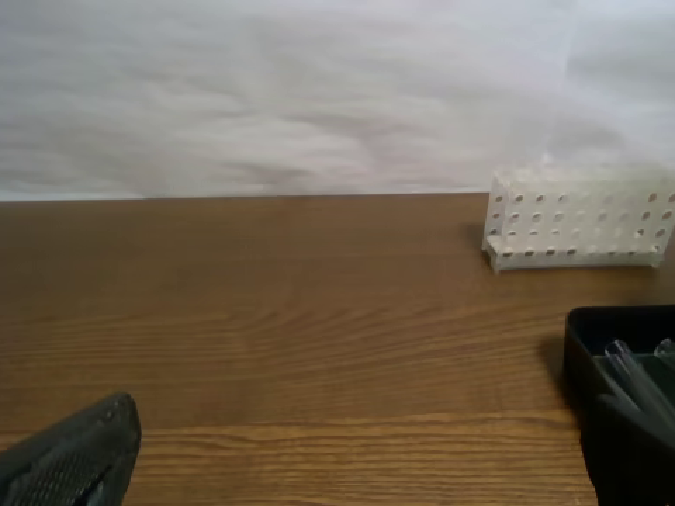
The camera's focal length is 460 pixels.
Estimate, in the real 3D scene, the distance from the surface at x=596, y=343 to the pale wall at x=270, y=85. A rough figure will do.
18 inches.

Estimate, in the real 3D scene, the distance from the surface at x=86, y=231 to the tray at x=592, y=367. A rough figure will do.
22 inches.

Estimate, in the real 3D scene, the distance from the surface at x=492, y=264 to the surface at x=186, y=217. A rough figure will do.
15 inches.

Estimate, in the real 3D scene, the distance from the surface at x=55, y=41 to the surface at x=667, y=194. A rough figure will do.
27 inches.

